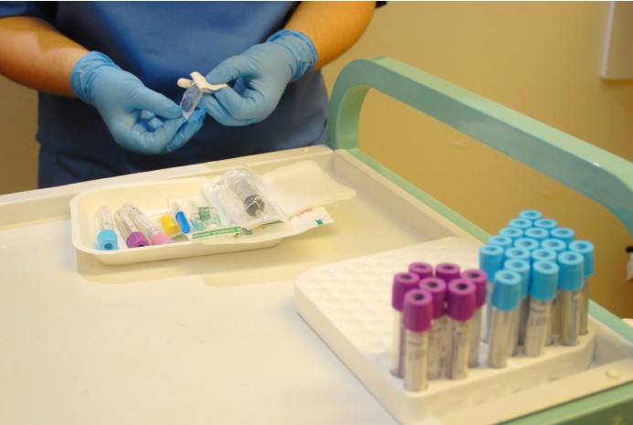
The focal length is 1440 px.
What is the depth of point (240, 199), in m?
1.159
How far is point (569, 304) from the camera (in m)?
0.923
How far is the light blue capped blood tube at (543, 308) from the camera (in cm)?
91.4
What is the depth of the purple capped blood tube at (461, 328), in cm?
89.0
